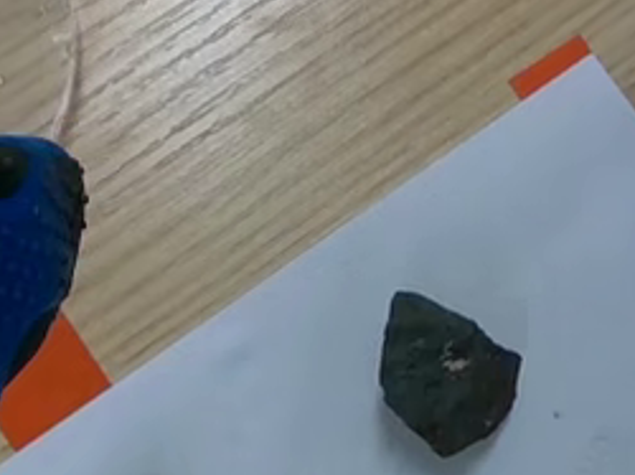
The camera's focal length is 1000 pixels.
Edge to edge, how wide is the smaller dark mineral at column 445, row 374? Roughly 2.6 cm.
the depth at the smaller dark mineral at column 445, row 374? Roughly 17.4 cm.
